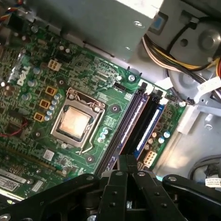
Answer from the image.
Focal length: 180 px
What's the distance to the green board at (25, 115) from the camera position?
Maybe 23.4 cm.
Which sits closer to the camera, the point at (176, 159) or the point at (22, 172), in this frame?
The point at (22, 172) is closest.
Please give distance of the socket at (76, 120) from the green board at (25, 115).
Around 6.7 cm.
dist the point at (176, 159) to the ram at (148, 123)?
Somewhere around 8.6 cm.
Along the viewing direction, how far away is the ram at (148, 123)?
About 21.3 cm.
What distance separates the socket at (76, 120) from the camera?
22.9 cm, roughly.
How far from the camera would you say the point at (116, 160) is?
Maybe 21.6 cm.
